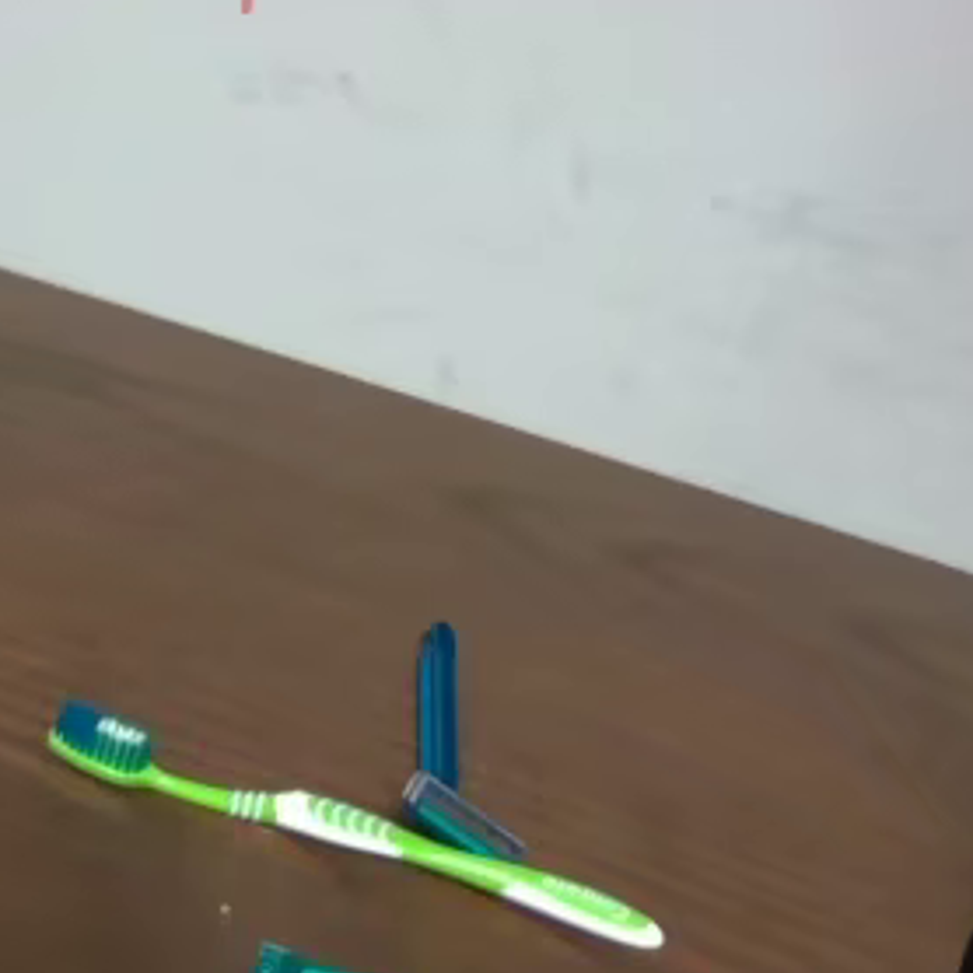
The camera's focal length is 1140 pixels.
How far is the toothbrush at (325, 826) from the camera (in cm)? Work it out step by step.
Physical size ≈ 18.5 cm
Edges: (56, 727), (657, 948)
Apparent size = √((657 - 56)² + (948 - 727)²) = 640 px
Depth = focal length · physical size / apparent size = 1140 · 18.5 / 640 = 33.0 cm
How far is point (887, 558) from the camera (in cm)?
59.8
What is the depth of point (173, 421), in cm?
52.4
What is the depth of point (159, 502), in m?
0.47
